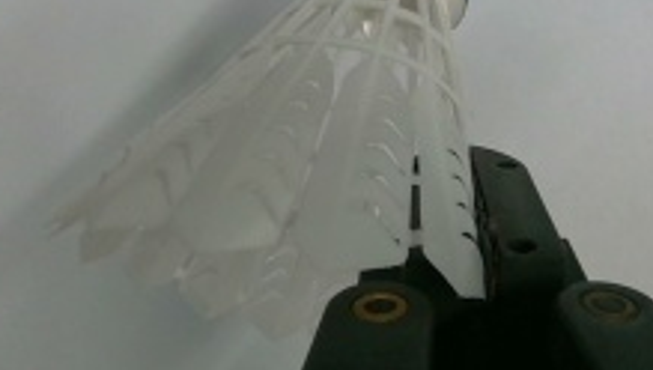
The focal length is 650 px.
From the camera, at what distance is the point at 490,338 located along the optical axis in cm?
7.9

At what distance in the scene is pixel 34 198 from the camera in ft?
0.59

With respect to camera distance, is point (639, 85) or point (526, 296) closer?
point (526, 296)

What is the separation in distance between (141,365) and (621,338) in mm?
140

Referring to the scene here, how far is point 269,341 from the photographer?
17.7 cm

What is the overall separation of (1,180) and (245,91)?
0.11m

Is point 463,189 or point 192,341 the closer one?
point 463,189

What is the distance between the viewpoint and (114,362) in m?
0.18

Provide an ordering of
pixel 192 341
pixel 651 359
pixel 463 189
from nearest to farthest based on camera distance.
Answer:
pixel 651 359 < pixel 463 189 < pixel 192 341

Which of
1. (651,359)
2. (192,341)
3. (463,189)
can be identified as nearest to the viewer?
(651,359)

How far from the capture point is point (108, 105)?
18.1 centimetres

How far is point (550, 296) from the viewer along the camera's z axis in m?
0.08

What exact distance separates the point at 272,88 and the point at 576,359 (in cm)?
5.7

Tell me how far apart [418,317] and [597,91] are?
13.5 cm

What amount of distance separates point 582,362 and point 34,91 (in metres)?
0.16

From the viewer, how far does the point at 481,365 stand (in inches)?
3.15

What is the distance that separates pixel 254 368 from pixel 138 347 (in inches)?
1.22

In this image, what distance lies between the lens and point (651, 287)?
0.583 ft

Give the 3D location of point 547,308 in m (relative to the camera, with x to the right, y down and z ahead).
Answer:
(0.027, 0.015, 0.078)

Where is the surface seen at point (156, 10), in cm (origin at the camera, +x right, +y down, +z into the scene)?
(-4.6, -4.8, 18.2)

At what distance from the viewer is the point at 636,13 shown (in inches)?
7.17

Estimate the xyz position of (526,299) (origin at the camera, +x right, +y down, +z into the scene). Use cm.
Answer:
(2.5, 1.4, 7.8)
